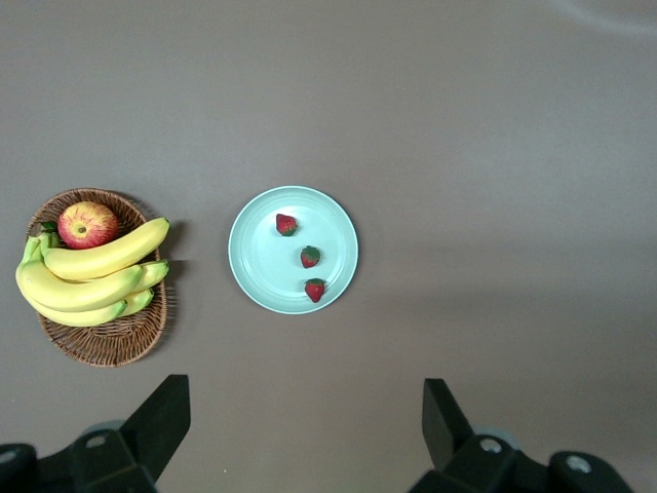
how wide the plate is?
a: 4 in
b: 8 in
b
What depth does the camera see the plate at?
a: 64 in
b: 40 in
c: 25 in
d: 104 in
c
Camera distance of the strawberries?
a: 48 in
b: 24 in
b
